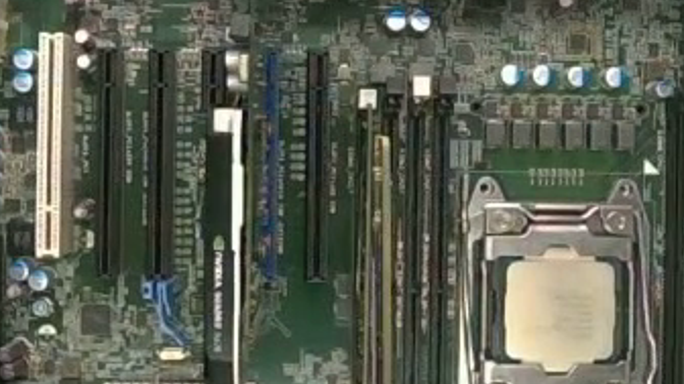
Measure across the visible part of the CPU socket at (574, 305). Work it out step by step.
Actual size ≈ 7.6 cm
Opposite edges: (461, 305), (650, 305)
Apparent size = 650 - 461 = 189 px
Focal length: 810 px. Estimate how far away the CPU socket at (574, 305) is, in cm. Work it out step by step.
Distance = focal length * actual size / apparent size = 810 * 7.6 / 189 = 32.6 cm
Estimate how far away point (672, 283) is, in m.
0.32
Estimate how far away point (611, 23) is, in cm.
32.4
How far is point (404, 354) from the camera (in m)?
0.32
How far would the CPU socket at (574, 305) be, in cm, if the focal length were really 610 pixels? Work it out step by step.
Distance = focal length * actual size / apparent size = 610 * 7.6 / 189 = 24.5 cm
